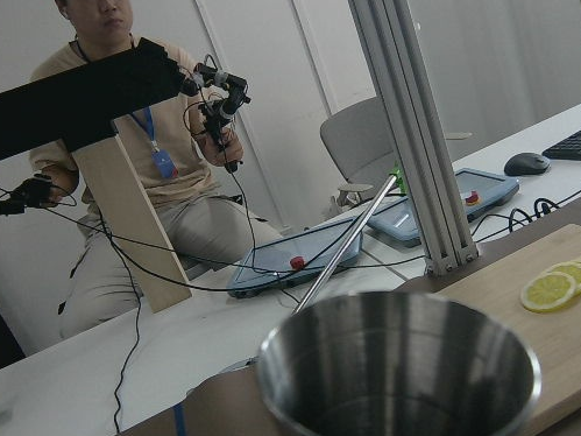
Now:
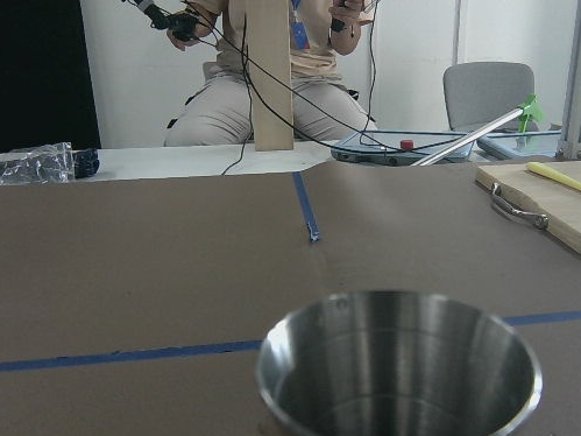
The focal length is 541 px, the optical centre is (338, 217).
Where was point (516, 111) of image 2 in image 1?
[390, 179]
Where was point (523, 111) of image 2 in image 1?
[396, 176]
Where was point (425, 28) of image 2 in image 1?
[288, 89]
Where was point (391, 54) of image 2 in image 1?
[265, 124]
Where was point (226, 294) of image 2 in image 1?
out of view
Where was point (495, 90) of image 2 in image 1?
[373, 128]
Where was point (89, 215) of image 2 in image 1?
out of view
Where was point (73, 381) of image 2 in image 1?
out of view
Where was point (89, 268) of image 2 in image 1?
out of view
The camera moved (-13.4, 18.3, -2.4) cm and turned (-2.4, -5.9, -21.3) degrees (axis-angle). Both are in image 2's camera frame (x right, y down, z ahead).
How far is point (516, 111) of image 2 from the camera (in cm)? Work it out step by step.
In image 1: (390, 179)
Lens distortion: small
Corrected for the turn = (390, 179) rotated by (2.4, 5.9, 21.3) degrees = (461, 188)
Parallax in y = 188 - 111 = 77 px
Pixels from centre = 188 - 217 = -29 px
Depth = (focal length * move down - pixels from centre * move ahead) / parallax = (541 * 18.3 - (-29) * (-2.4)) / 77 = (9900.3 - 69.6) / 77 = 9830.7 / 77 = 127.7 cm
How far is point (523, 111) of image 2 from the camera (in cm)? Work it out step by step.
In image 1: (396, 176)
Lens distortion: small
Corrected for the turn = (396, 176) rotated by (2.4, 5.9, 21.3) degrees = (468, 188)
Parallax in y = 188 - 111 = 77 px
Pixels from centre = 188 - 217 = -29 px
Depth = (focal length * move down - pixels from centre * move ahead) / parallax = (541 * 18.3 - (-29) * (-2.4)) / 77 = (9900.3 - 69.6) / 77 = 9830.7 / 77 = 127.7 cm
